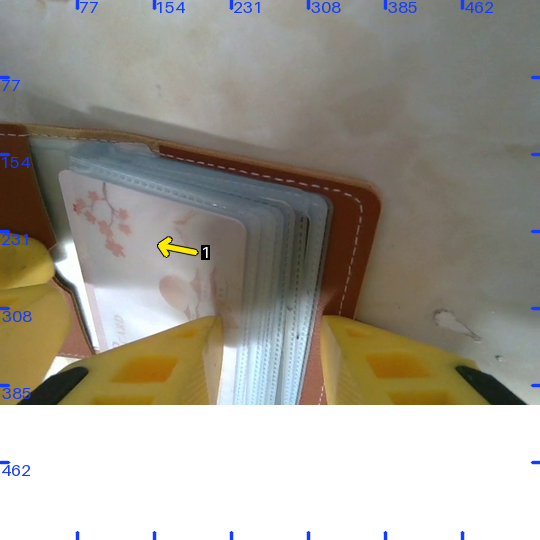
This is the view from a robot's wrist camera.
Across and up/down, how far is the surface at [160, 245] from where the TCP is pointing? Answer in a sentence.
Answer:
The gripper is lined up with the surface at [160, 245] once it moves 29 millimeters left and 27 millimeters up.
